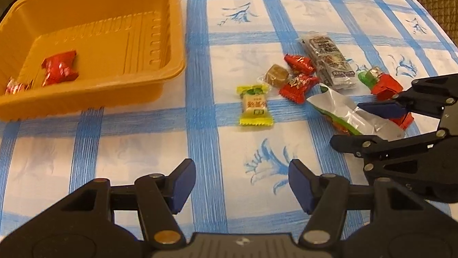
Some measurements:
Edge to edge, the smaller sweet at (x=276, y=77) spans 23 millimeters.
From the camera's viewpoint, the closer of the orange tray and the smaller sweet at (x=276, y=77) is the smaller sweet.
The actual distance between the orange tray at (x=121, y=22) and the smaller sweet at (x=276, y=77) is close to 231 millimeters.
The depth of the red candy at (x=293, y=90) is 260 millimeters.
